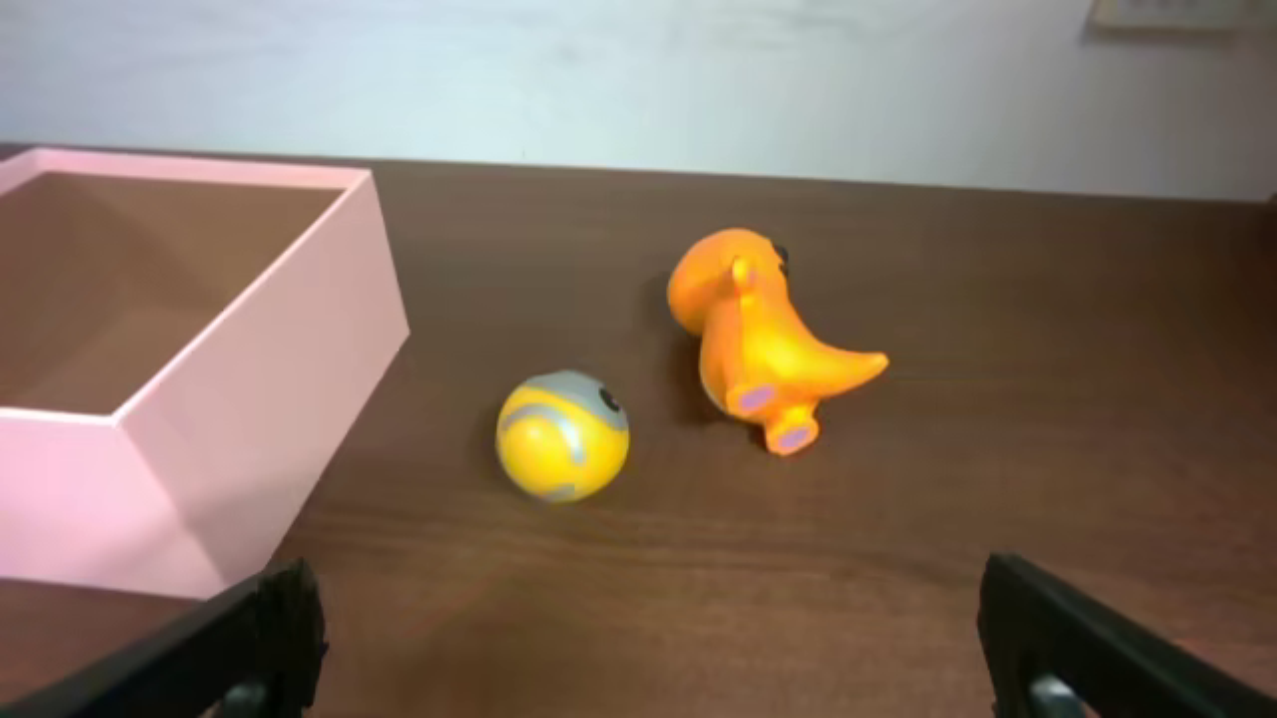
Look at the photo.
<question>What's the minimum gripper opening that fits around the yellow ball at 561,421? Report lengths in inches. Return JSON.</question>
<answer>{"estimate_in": 2.3}</answer>
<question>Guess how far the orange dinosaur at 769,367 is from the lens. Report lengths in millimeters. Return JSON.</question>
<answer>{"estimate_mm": 307}</answer>
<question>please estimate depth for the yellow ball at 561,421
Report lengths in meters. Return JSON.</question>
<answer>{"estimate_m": 0.278}</answer>
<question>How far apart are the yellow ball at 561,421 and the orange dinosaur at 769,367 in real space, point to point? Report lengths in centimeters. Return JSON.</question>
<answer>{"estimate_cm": 10.2}</answer>
